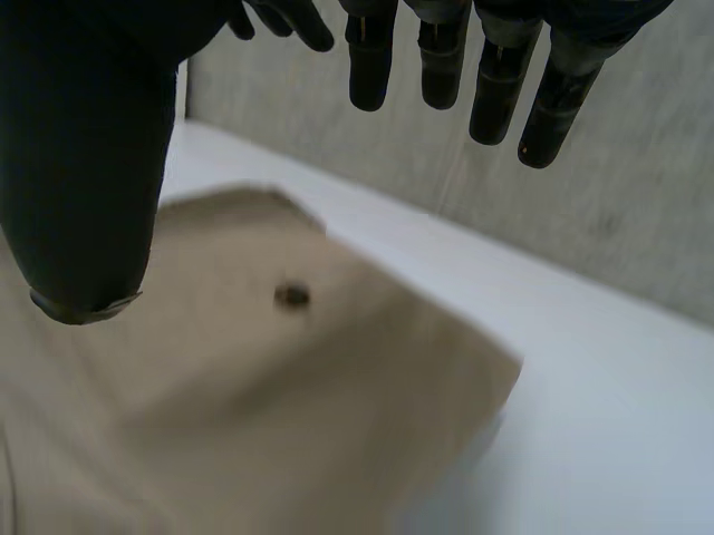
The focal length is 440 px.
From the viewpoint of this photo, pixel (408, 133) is 64 centimetres away.
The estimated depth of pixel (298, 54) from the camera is 71 centimetres.
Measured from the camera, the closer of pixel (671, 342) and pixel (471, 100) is pixel (671, 342).
